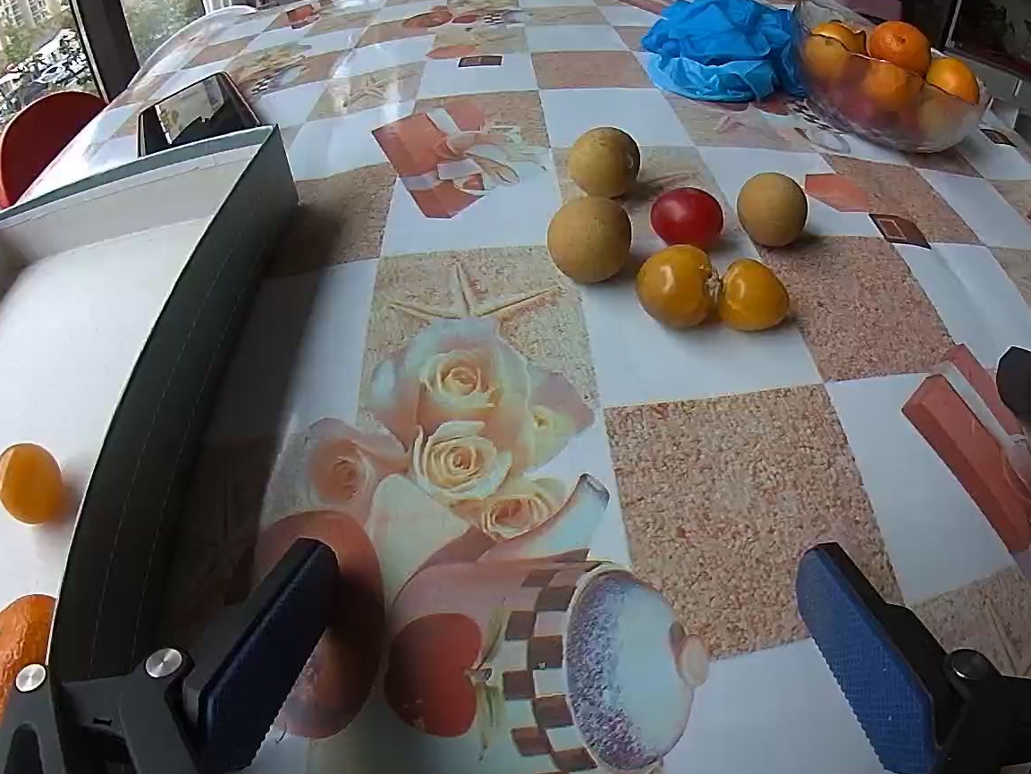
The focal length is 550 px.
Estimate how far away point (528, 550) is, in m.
0.12
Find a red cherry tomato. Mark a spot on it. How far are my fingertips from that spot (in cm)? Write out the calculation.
Where the fingertips would meet: pixel (566, 531), depth ≈ 13.1 cm
Red cherry tomato: pixel (683, 214), depth ≈ 16.4 cm
Forward = object depth - fingertip depth = 16.4 - 13.1 = 3.3 cm
Right of the fingertips ≈ 3.7 cm
Down from the fingertips ≈ -8.9 cm
Total distance = √(forward² + right² + down²) = √(3.3² + 3.7² + (-8.9)²) = 10.2 cm
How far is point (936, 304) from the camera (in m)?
0.17
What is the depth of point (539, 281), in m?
0.17
